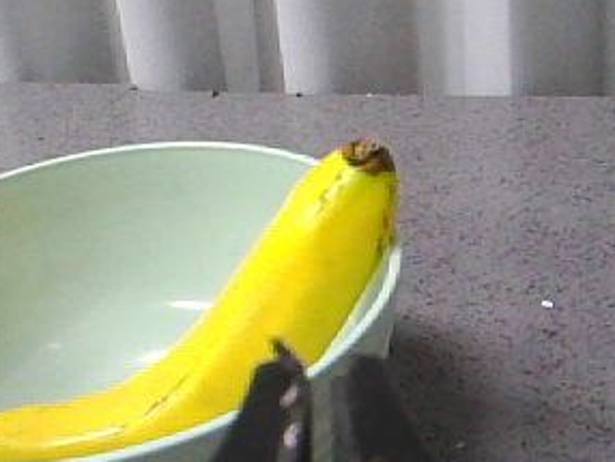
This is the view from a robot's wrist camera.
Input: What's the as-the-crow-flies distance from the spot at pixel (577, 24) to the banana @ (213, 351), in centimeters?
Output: 44.1 cm
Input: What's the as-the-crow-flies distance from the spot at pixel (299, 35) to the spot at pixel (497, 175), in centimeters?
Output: 21.5 cm
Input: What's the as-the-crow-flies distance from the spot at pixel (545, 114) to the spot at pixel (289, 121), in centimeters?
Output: 16.7 cm
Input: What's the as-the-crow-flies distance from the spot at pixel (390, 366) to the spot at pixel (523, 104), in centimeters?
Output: 29.0 cm
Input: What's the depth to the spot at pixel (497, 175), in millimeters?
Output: 592 mm
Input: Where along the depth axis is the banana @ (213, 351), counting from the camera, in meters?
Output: 0.345 m
